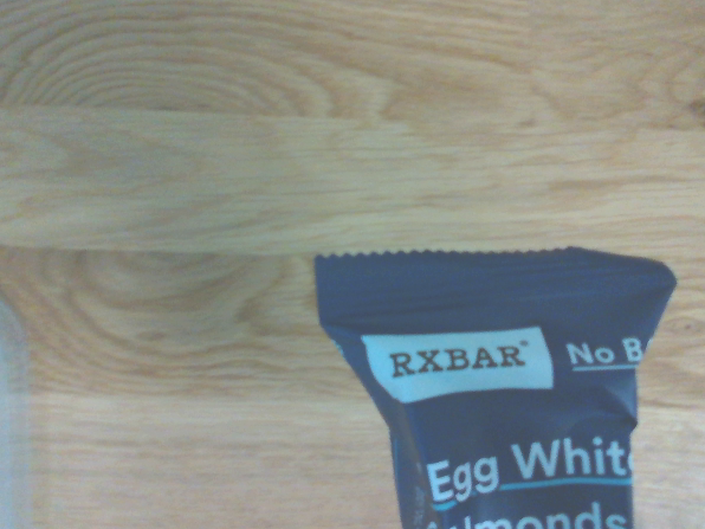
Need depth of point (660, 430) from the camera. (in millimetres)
roughly 259 millimetres
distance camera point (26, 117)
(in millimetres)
roughly 250 millimetres
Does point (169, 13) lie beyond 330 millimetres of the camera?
nope
